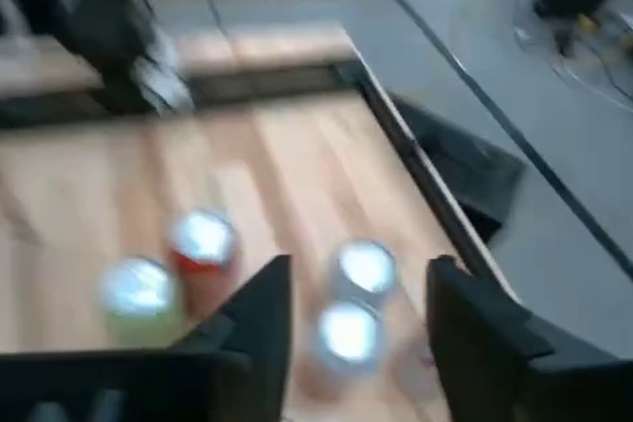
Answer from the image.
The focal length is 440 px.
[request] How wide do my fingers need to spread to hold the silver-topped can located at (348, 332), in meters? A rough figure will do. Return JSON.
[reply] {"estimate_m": 0.06}
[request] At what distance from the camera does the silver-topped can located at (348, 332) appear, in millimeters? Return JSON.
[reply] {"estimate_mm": 354}
